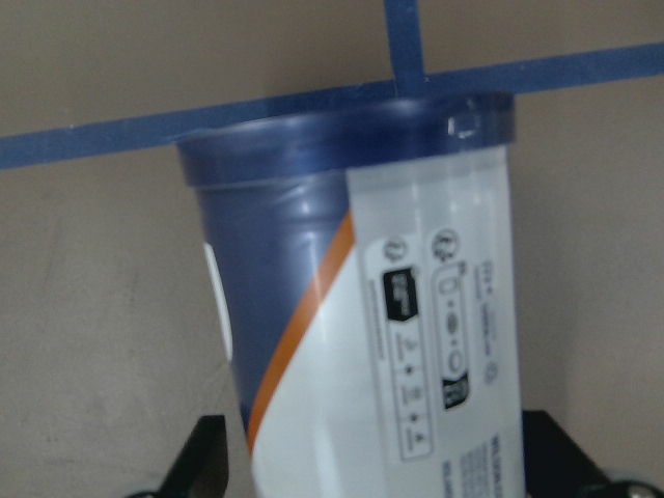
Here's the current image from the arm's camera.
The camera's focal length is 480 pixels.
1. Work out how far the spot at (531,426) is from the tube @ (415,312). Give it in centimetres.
7cm.
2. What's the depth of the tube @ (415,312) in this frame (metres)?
0.09m.
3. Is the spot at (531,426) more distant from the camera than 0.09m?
Yes.
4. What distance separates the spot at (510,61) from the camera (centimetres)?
15cm.
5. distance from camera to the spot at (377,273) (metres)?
0.09m.
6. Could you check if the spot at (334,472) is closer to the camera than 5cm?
No.
